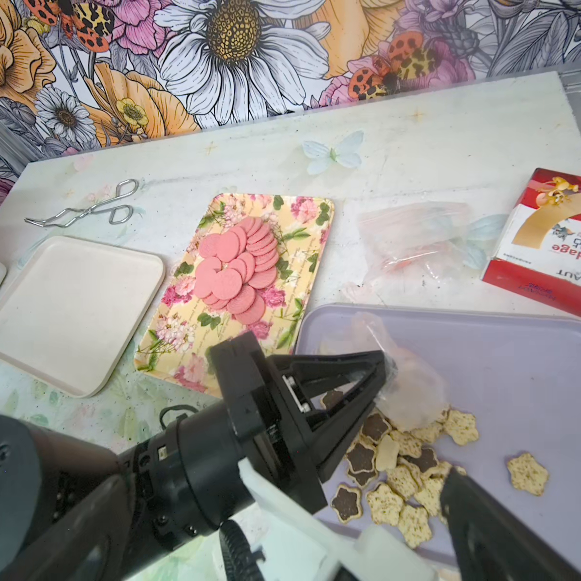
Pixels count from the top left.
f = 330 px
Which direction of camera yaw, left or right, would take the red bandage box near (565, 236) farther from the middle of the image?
left
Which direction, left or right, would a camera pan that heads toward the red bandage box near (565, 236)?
right
